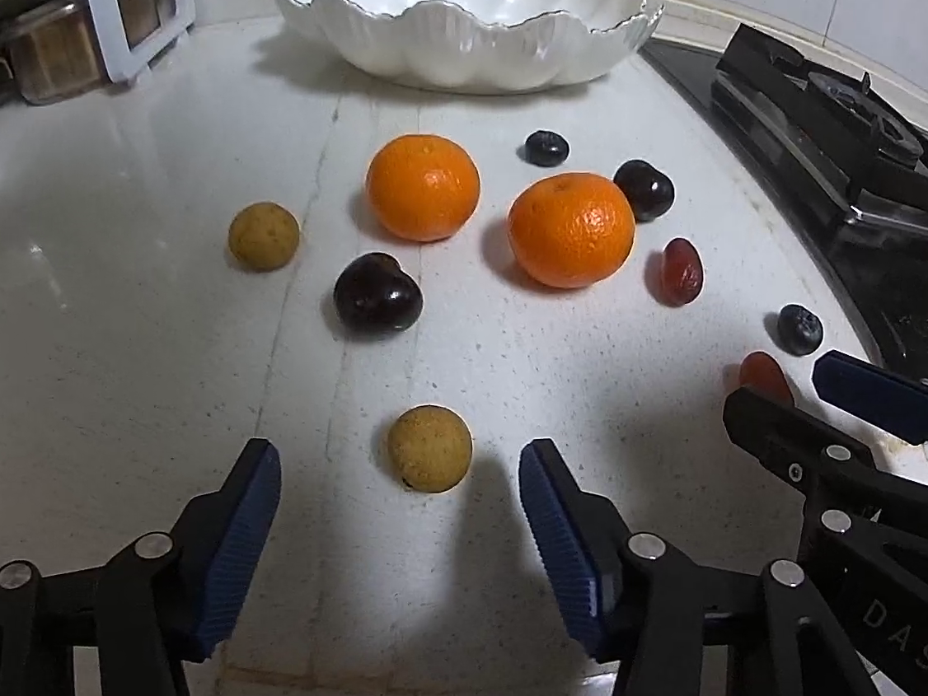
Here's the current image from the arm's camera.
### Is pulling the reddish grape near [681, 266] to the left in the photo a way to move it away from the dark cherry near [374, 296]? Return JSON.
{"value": "no"}

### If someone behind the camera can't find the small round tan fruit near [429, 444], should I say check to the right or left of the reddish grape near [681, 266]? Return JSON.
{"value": "left"}

